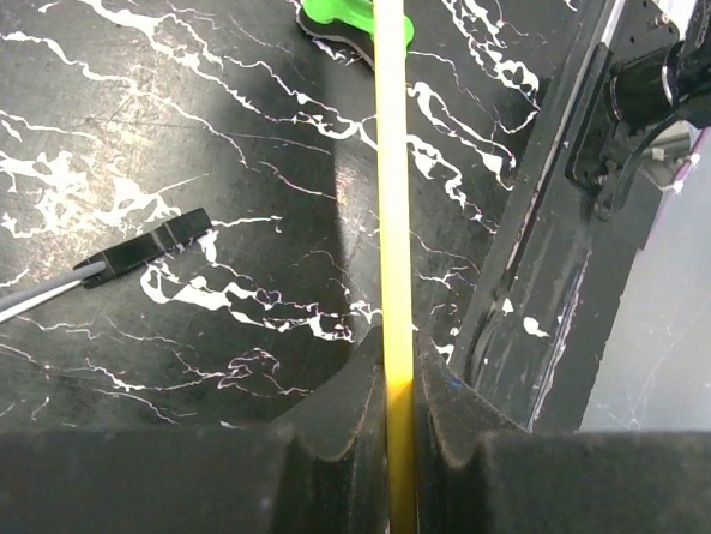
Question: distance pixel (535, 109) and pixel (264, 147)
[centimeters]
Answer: Around 22.8 centimeters, point to point.

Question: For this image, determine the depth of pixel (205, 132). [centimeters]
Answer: Depth: 32.4 centimeters.

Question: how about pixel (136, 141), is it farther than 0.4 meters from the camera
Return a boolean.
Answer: False

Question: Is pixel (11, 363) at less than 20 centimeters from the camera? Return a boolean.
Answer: False

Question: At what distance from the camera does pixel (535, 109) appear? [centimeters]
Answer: 41.8 centimeters, roughly.

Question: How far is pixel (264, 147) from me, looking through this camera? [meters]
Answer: Depth: 0.337 meters.

